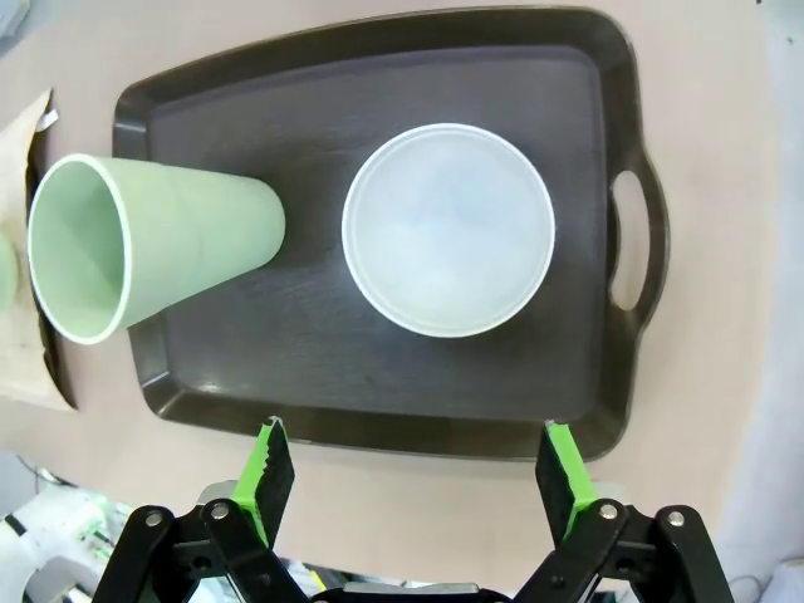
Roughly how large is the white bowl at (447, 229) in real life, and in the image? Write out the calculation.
Physical size: about 11.5 cm
Opposite edges: (427, 335), (469, 125)
Size in the image = sqrt((469 - 427)^2 + (335 - 125)^2) = 214 px
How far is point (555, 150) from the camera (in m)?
0.26
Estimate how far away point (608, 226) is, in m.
0.27
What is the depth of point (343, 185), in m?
0.30
